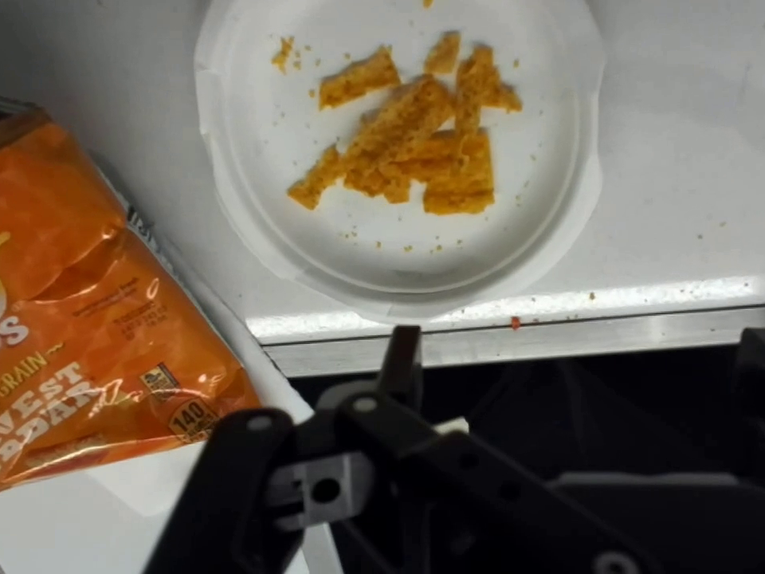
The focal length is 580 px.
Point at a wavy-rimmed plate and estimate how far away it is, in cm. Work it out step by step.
Pixel: (511, 239)
Edge pixels: (212, 160), (598, 160)
Size in pixels = 598 − 212 = 386 px
Actual size ≈ 14.0 cm
Distance from the camera = focal length × actual size ÷ size in pixels = 580 × 14.0 ÷ 386 = 21.0 cm
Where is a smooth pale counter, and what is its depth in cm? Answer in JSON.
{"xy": [694, 159], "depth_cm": 22.2}
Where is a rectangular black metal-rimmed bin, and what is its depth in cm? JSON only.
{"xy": [669, 332], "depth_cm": 25.5}
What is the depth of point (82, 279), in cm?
20.4
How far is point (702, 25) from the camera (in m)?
0.20
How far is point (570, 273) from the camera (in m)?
0.24
